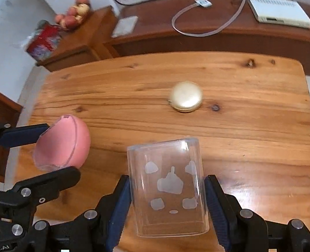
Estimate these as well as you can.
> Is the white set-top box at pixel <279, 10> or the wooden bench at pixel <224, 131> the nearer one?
That would be the wooden bench.
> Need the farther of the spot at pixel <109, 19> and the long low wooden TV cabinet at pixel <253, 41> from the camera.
It would be the spot at pixel <109, 19>.
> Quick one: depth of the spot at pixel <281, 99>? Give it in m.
0.228 m, roughly.
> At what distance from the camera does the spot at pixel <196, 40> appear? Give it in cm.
80.0 cm.
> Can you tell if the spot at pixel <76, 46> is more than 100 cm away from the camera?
No.
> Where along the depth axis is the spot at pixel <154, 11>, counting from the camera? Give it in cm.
89.7 cm from the camera.
